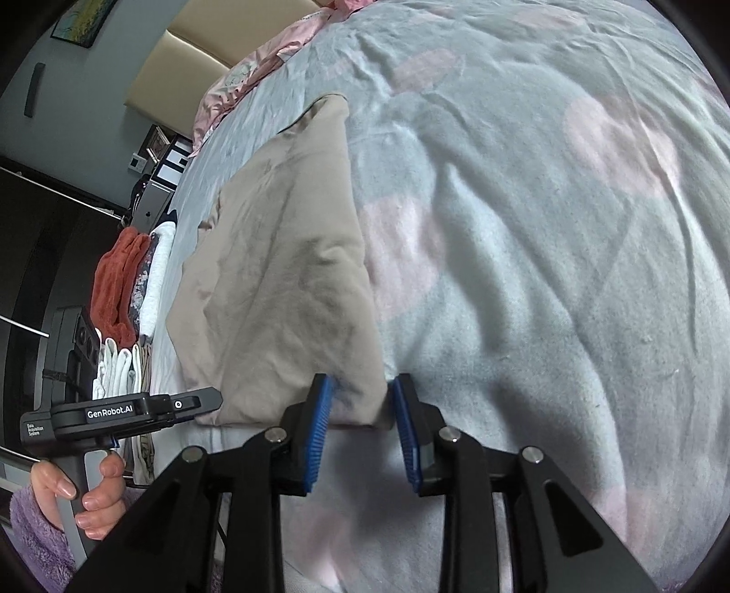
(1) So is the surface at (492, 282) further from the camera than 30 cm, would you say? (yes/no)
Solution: no
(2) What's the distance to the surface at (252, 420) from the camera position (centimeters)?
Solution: 15.8 cm
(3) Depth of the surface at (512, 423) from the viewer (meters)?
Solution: 0.087 m
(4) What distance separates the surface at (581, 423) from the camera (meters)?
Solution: 0.069 m
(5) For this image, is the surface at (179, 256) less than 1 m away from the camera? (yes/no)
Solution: yes
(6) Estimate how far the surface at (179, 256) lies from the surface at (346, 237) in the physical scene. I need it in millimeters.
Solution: 459 mm
